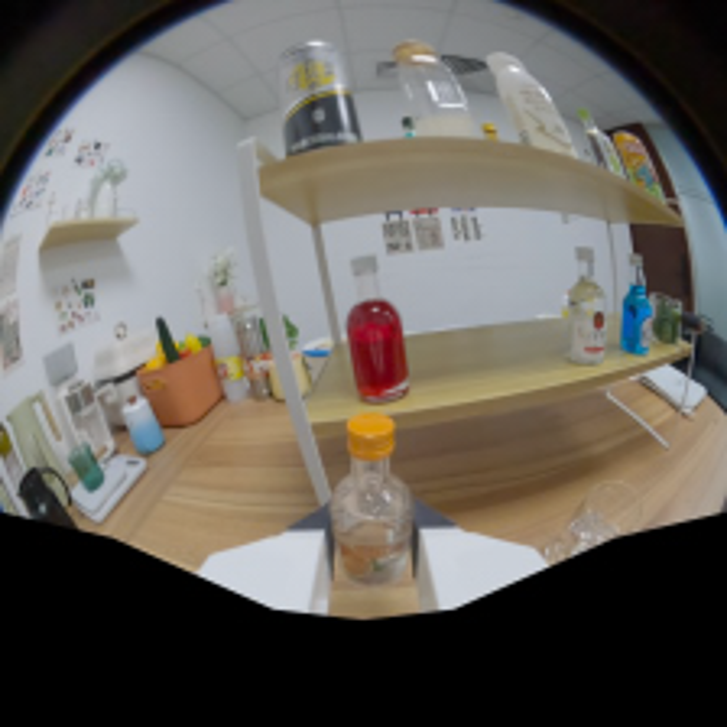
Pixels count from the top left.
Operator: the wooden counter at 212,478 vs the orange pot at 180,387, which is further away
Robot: The orange pot is further away.
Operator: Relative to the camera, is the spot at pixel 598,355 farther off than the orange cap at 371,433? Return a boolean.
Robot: true
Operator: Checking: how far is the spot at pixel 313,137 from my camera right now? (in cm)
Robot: The spot at pixel 313,137 sits about 13.1 cm away.
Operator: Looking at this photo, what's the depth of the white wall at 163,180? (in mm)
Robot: That's 795 mm.
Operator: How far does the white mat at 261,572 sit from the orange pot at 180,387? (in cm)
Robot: Looks like 59.3 cm.
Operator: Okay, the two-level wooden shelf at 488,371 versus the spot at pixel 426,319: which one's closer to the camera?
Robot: Closer: the two-level wooden shelf at 488,371
